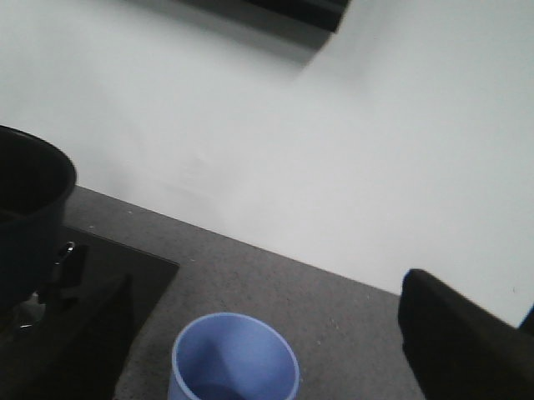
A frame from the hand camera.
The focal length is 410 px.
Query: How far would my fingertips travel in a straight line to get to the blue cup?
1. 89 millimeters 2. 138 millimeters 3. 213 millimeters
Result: 3.
